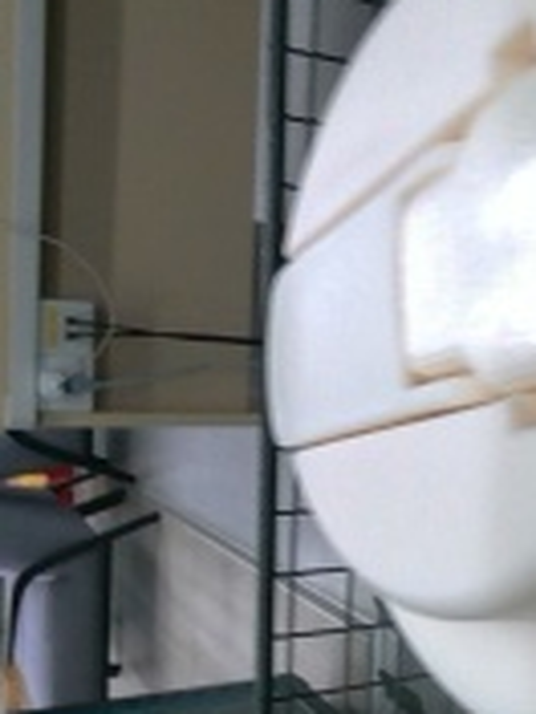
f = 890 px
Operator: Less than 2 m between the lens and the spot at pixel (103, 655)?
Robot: no
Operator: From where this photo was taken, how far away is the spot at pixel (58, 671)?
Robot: It's roughly 2.84 m from the lens.
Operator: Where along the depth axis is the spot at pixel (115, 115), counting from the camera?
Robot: I'd estimate 1.41 m.
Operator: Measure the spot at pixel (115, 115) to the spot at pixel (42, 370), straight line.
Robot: That's roughly 0.41 m.
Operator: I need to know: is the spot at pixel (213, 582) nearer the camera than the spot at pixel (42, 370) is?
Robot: no
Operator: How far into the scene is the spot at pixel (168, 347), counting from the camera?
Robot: The camera is 1.43 m from the spot at pixel (168, 347).
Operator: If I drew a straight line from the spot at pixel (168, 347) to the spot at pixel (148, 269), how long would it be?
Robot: Just about 0.12 m.
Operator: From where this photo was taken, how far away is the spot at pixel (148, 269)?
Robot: 1.43 m or so.
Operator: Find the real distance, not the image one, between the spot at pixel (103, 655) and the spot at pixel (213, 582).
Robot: Around 0.64 m, point to point.
